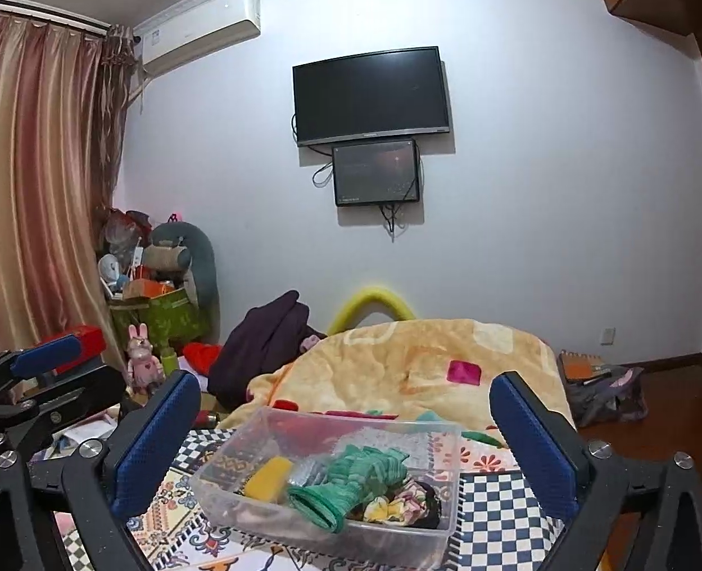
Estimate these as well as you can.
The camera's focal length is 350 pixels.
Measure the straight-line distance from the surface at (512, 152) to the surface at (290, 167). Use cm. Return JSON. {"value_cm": 108.8}
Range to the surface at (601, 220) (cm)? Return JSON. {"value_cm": 136.0}
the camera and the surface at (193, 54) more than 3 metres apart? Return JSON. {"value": false}
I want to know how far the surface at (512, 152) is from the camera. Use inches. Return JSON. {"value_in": 55.4}
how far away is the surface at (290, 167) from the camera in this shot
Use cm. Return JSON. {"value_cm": 167.0}
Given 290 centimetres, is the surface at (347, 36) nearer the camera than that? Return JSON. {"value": true}
